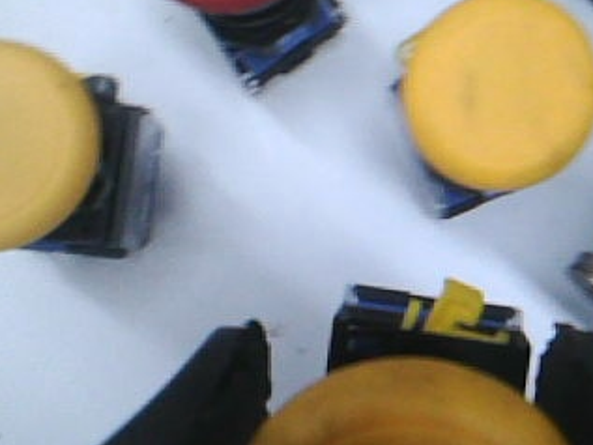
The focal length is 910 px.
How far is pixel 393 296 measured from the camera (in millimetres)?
131

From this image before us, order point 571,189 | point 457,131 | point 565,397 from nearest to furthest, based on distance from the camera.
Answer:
point 565,397 < point 457,131 < point 571,189

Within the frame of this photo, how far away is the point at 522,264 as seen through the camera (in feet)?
0.784

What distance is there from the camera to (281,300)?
24.3 cm

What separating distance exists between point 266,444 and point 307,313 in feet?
0.469

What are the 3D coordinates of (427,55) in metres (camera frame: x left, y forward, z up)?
(-0.024, 0.170, 0.031)

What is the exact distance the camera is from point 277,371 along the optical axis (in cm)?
24.3

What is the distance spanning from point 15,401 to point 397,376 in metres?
0.170

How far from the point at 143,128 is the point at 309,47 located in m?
0.046

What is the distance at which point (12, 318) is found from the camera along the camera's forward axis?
0.811 feet

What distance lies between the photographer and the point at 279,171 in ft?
0.803

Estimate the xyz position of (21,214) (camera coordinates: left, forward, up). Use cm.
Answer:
(4.8, 17.1, 0.2)

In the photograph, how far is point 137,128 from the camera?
0.712 feet

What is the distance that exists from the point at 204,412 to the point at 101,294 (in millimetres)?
152

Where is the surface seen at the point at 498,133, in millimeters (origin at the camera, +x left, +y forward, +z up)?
(-37, 167, 16)

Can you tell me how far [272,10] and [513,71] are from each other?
5.8 centimetres

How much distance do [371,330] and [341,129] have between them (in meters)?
0.128

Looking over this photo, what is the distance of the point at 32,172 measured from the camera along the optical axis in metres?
0.171

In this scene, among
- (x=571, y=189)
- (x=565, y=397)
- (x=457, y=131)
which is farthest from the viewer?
(x=571, y=189)

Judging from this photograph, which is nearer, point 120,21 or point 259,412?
point 259,412

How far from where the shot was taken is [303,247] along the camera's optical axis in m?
0.243

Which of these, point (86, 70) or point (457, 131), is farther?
point (86, 70)

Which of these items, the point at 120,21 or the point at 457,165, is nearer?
the point at 457,165
